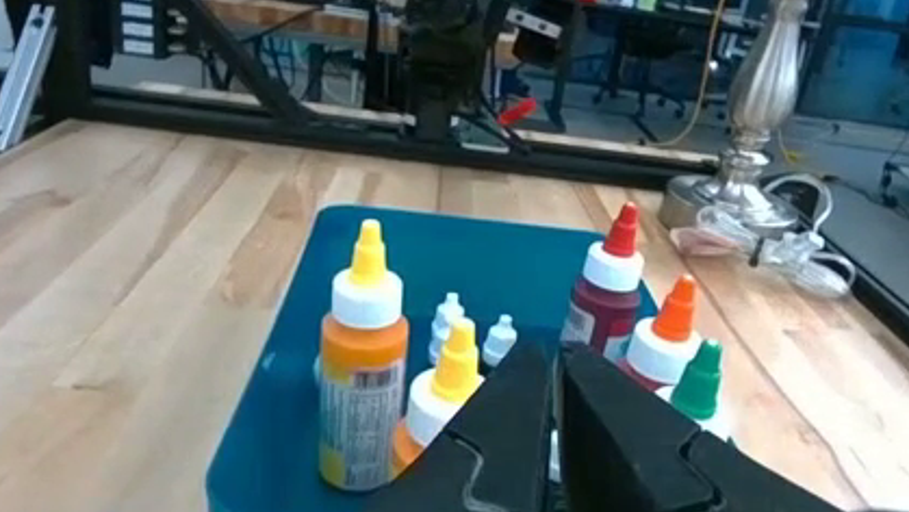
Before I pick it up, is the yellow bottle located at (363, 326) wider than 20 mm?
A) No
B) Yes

B) Yes

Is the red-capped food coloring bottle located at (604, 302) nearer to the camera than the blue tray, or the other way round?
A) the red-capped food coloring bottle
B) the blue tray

A) the red-capped food coloring bottle

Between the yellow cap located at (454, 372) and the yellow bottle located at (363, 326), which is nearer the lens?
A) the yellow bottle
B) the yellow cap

B) the yellow cap

